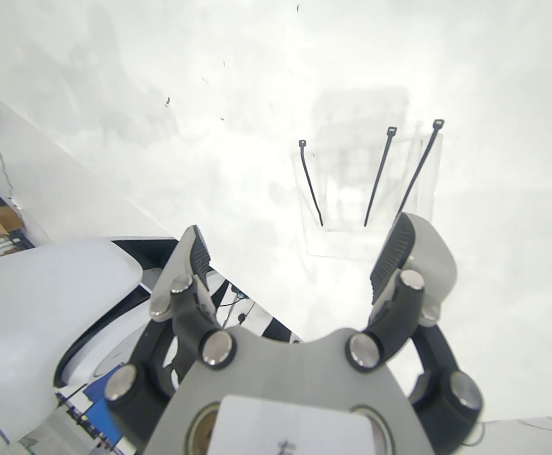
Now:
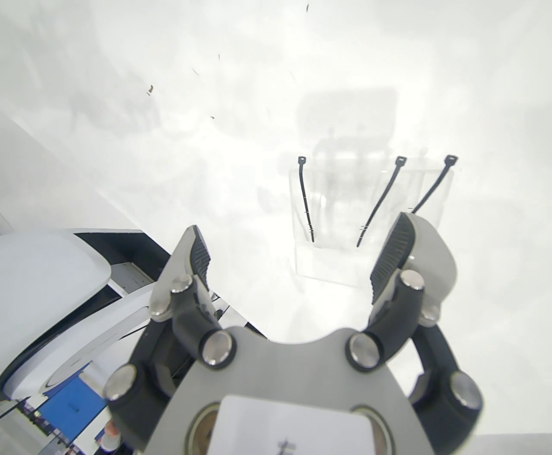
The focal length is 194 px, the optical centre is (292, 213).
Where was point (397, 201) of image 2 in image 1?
[396, 178]
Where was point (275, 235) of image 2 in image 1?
[286, 224]
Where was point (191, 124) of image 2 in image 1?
[203, 127]
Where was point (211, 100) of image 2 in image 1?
[219, 103]
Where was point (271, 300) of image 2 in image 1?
[288, 289]
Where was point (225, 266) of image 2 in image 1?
[242, 259]
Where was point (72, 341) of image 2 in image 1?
[111, 336]
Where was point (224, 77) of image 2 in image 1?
[230, 81]
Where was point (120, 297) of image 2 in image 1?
[151, 296]
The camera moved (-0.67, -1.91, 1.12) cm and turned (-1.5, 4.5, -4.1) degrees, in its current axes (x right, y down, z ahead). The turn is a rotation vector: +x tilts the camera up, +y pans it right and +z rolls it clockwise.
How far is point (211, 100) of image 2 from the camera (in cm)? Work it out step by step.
Same point in image 1: (219, 103)
Lens distortion: small
With the camera's turn undone = (219, 103) rotated by (1.5, -4.5, 4.1) degrees = (208, 87)
Parallax in y = 87 − 100 = -13 px
Pixels from centre = 87 − 213 = -126 px
Depth = (focal length × move down − pixels from centre × move ahead) / parallax = (194 × (-1.91) − (-126) × 1.12) / (-13) = (-370.54 − (-141.12)) / (-13) = -229.42 / (-13) = 17.6 cm
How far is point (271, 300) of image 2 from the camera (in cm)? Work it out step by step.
Same point in image 1: (288, 289)
Lens distortion: small
With the camera's turn undone = (288, 289) rotated by (1.5, -4.5, 4.1) degrees = (268, 283)
Parallax in y = 283 − 300 = -17 px
Pixels from centre = 283 − 213 = 70 px
Depth = (focal length × move down − pixels from centre × move ahead) / parallax = (194 × (-1.91) − 70 × 1.12) / (-17) = (-370.54 − 78.4) / (-17) = -448.94 / (-17) = 26.4 cm
